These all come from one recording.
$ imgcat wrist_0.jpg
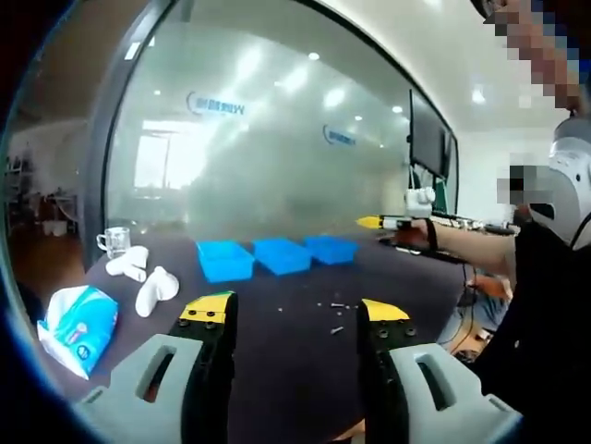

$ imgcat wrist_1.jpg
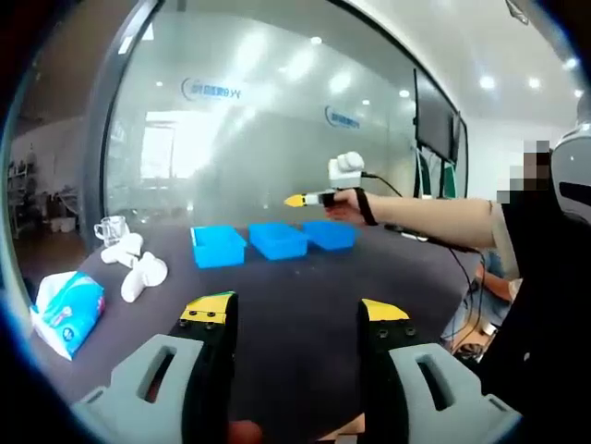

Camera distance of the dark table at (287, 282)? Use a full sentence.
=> Judging by eye, the dark table at (287, 282) is 35.9 centimeters from the camera.
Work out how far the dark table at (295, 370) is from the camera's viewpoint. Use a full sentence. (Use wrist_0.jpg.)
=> Seen from the camera, the dark table at (295, 370) lies at a depth of 18.0 centimeters.
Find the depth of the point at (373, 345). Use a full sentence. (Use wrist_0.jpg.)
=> Measured from the camera, the point at (373, 345) is 6.2 centimeters away.
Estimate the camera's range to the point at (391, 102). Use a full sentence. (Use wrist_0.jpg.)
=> From where the picture was taken, the point at (391, 102) is about 122.1 centimeters away.
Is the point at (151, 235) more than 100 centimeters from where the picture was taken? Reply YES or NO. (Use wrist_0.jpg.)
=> NO
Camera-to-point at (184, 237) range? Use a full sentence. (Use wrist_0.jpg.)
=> Relative to the camera, the point at (184, 237) sits at a depth of 62.9 centimeters.
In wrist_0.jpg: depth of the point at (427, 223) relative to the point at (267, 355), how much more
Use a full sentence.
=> Relative to the point at (267, 355), the point at (427, 223) is further back by 17.9 centimeters.
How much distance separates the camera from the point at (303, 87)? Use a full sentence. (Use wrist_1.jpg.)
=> The image puts the point at (303, 87) at a depth of 75.9 centimeters.
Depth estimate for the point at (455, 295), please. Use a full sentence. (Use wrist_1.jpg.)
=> Relative to the camera, the point at (455, 295) sits at a depth of 28.5 centimeters.
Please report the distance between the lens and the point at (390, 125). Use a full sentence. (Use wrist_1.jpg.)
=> Along the camera's viewing axis, the point at (390, 125) is 111.5 centimeters out.
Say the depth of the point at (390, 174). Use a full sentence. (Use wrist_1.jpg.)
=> Seen from the camera, the point at (390, 174) lies at a depth of 118.4 centimeters.
